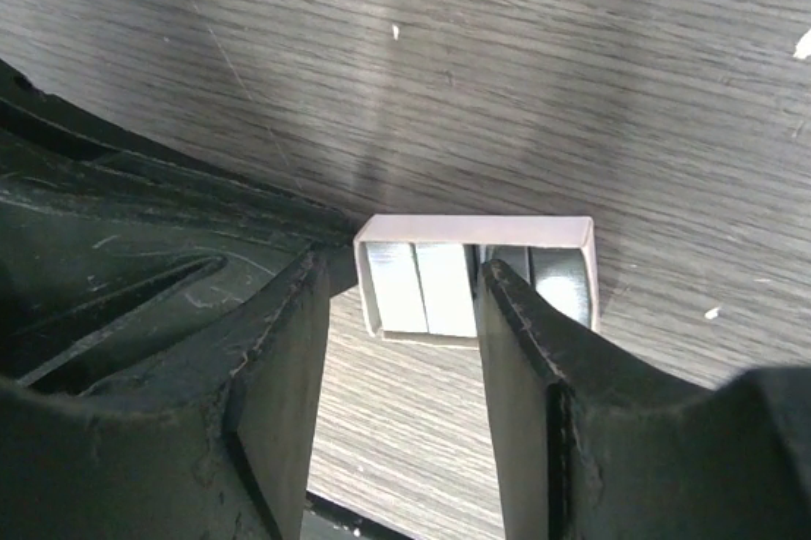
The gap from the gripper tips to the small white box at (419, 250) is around 0.3 inches.
